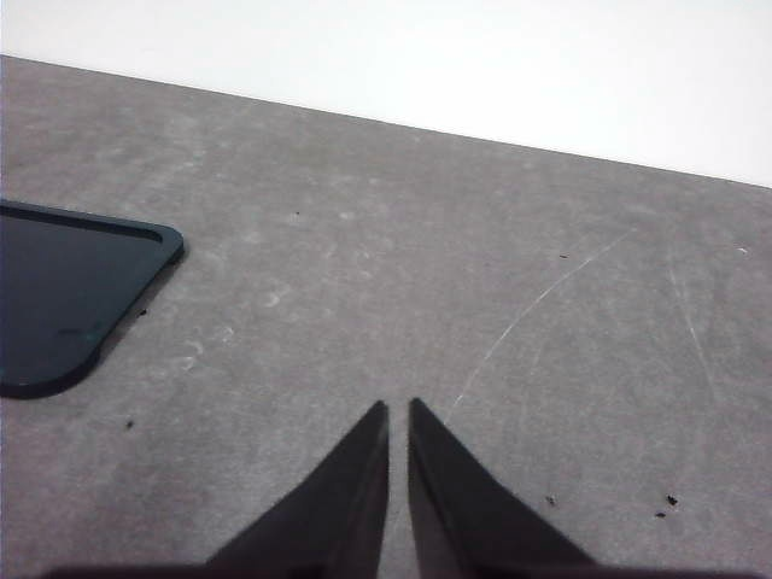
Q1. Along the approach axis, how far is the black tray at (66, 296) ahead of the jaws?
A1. 0.186 meters

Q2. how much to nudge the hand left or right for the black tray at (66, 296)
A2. 0.188 meters to the left

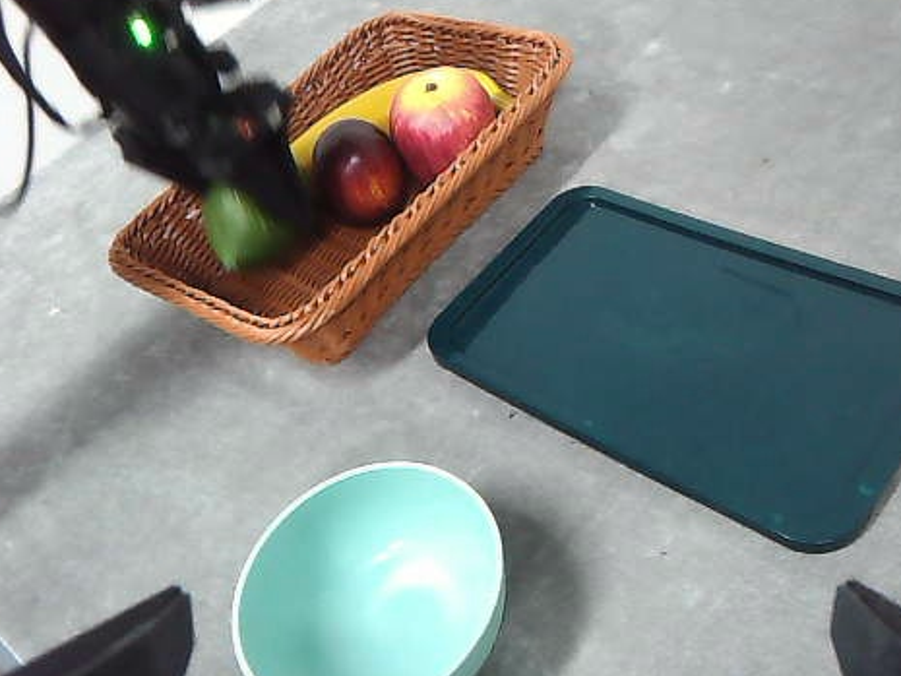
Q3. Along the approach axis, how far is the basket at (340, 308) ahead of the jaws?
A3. 0.367 meters

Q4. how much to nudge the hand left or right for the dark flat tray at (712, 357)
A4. 0.106 meters to the right

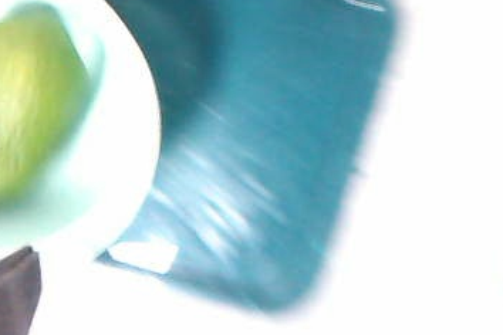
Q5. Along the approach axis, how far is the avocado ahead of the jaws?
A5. 0.113 meters

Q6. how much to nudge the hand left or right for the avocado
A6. 0.100 meters to the left

